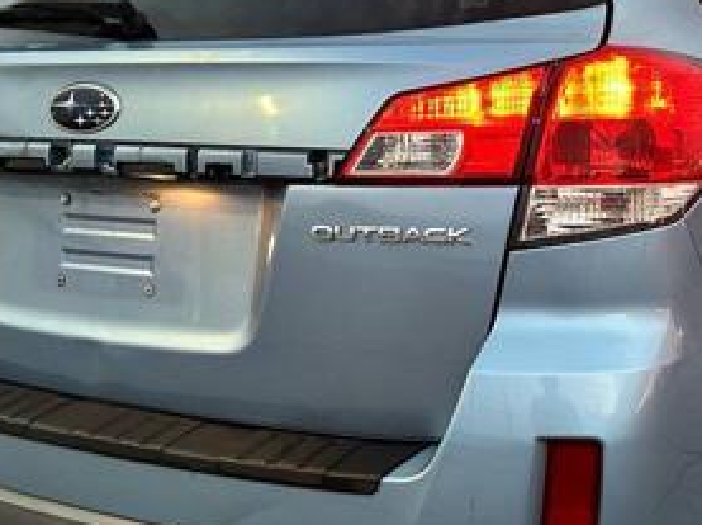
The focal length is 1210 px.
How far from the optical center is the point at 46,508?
215 cm

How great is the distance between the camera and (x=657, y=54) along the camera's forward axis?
1908mm

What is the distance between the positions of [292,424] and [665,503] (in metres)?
0.61

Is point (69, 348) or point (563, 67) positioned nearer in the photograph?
point (563, 67)

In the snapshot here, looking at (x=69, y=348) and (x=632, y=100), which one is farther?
(x=69, y=348)

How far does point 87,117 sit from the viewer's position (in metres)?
2.17

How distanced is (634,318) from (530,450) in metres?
0.26

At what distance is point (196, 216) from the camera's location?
81.1 inches

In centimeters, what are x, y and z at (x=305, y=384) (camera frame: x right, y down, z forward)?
(-7, 20, 197)

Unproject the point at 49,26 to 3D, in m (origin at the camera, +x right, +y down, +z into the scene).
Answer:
(-0.57, -0.45, 2.40)

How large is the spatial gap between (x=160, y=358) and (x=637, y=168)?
2.86 feet

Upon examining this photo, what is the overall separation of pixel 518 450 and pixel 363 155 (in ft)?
1.70

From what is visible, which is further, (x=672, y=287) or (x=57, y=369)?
(x=57, y=369)

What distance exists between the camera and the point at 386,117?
189 cm

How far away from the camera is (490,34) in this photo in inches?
75.4

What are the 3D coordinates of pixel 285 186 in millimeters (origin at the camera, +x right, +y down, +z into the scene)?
(-104, -121, 1958)

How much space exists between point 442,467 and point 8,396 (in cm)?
91

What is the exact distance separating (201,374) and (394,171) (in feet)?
1.62

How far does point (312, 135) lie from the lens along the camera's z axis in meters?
1.94

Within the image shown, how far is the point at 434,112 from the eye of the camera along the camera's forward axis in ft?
6.13

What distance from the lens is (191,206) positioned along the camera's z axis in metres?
2.06
